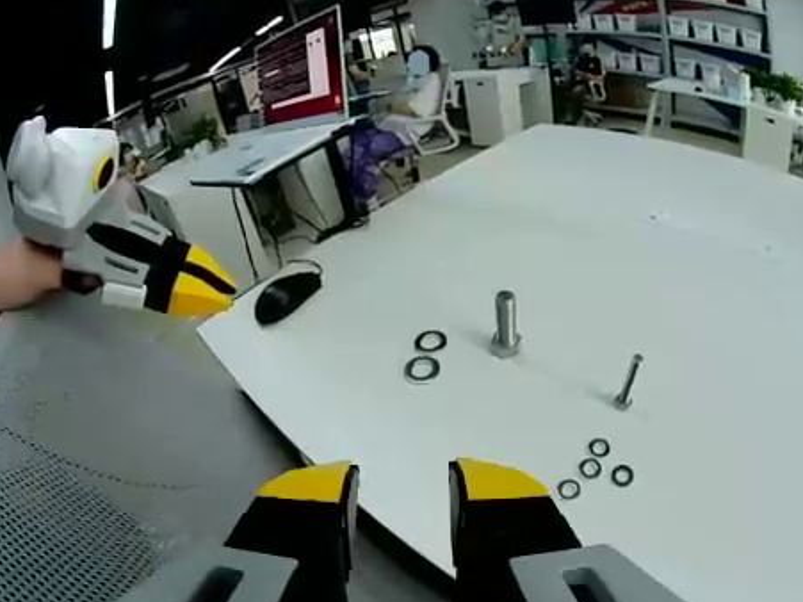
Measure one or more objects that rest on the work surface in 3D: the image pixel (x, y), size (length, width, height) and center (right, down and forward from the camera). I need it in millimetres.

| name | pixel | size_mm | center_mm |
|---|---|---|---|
| large metal bolt | [506, 341] | [23, 17, 65] | [99, 26, 351] |

